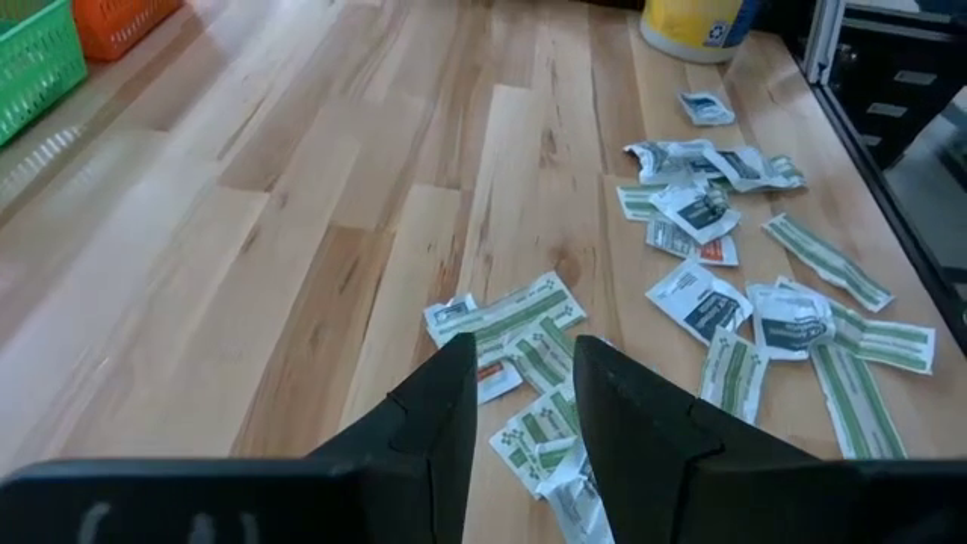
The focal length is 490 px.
Suppose the gripper picks items starting from the bottom of the frame and working up. Which of the white-grey packet located at (710, 114) or the small white packet located at (700, 301) does it pick first? -> the small white packet
If you rotated this photo by 180 degrees, would the white-grey packet located at (710, 114) be the higher of the two, compared with the small white packet located at (700, 301)? -> no
